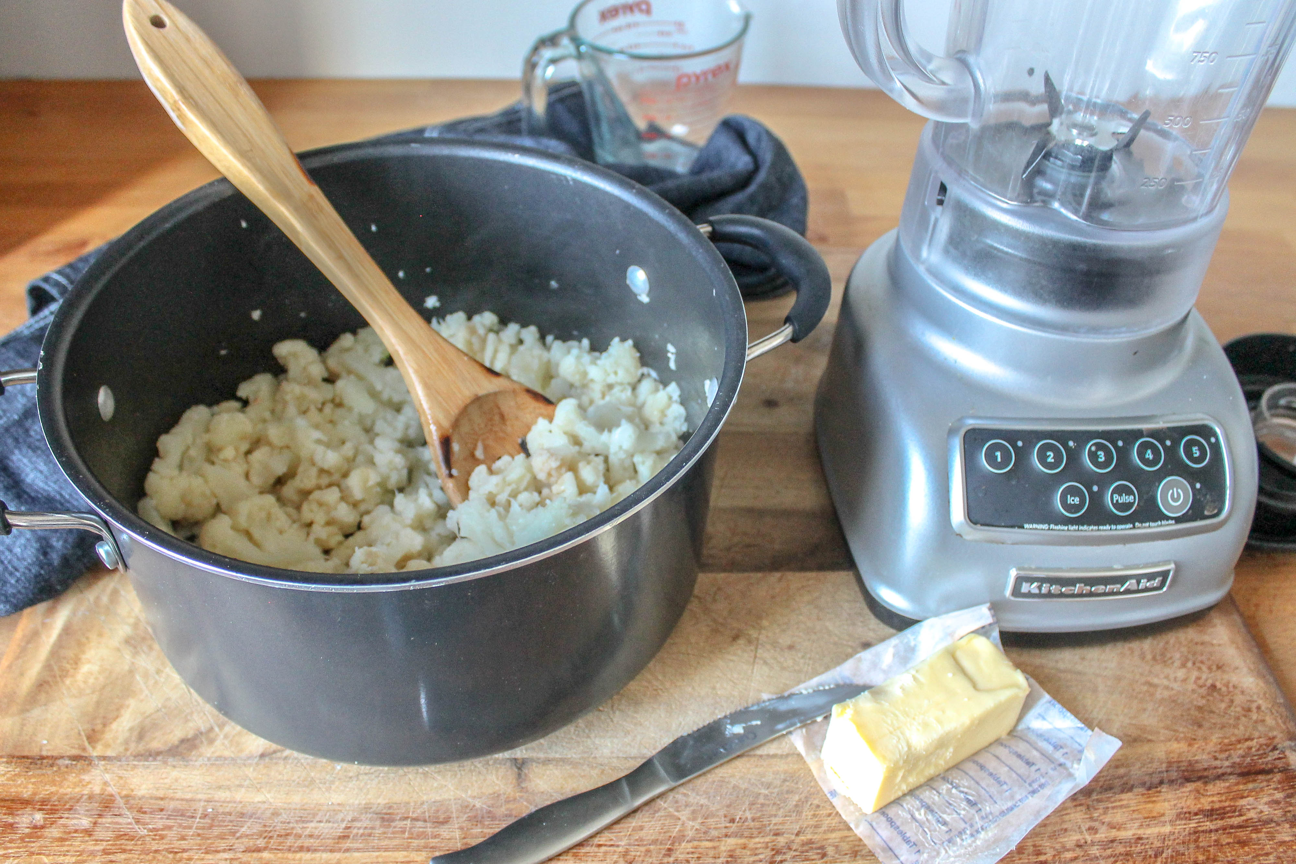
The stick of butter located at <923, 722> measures 3.8 cm across.
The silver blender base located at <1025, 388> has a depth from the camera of 47.9 cm.
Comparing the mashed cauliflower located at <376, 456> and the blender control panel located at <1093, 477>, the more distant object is the mashed cauliflower.
